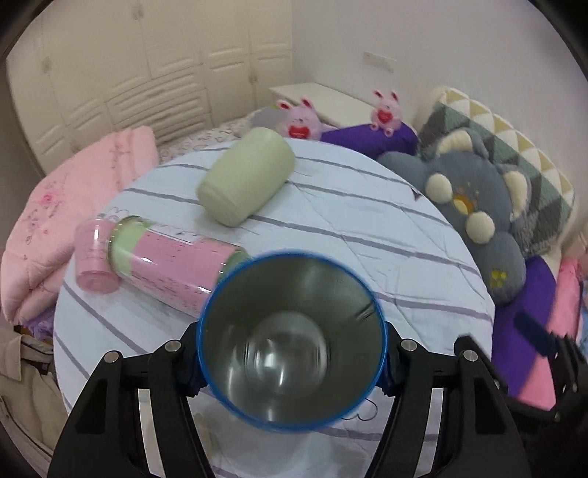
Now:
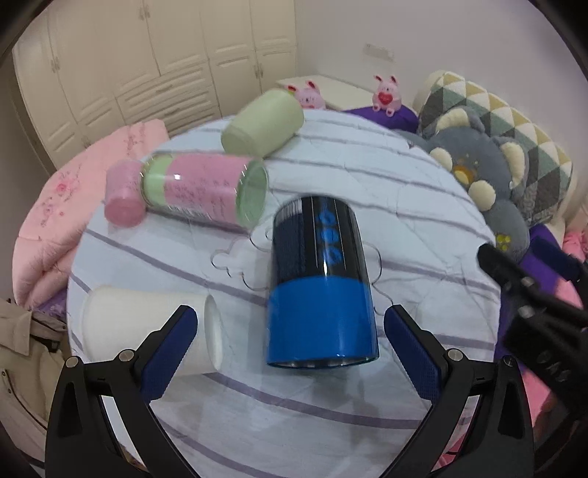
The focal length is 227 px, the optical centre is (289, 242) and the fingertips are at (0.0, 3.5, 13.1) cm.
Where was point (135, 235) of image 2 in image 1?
[109, 307]
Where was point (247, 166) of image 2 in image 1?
[225, 262]
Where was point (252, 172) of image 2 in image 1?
[232, 268]
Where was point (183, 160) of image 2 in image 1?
[152, 241]
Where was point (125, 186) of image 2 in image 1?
[93, 256]
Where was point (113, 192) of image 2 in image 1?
[81, 262]
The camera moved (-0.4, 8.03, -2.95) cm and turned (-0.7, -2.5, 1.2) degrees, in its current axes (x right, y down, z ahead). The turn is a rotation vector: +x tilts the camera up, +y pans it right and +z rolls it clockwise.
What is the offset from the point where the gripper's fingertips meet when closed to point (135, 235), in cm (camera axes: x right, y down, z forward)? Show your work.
Same point in image 1: (109, 307)
Lens distortion: too large to triangulate
Estimated depth ≈ 22.4 cm
Right of the camera ≈ -18.3 cm
Down from the camera ≈ -0.8 cm
Offset = (right, down, depth) − fingertips = (-18.3, -0.8, 22.4) − (0.0, 3.5, 13.1) = (-18.3, -4.3, 9.3) cm
Between the fingers? no
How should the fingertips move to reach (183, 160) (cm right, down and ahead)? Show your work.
Same point in image 1: (152, 241)
Lens distortion: too large to triangulate
Estimated depth ≈ 19.2 cm
Right of the camera ≈ -10.2 cm
Down from the camera ≈ -7.8 cm
Offset = (right, down, depth) − fingertips = (-10.2, -7.8, 19.2) − (0.0, 3.5, 13.1) = (-10.2, -11.3, 6.1) cm
Between the fingers? no
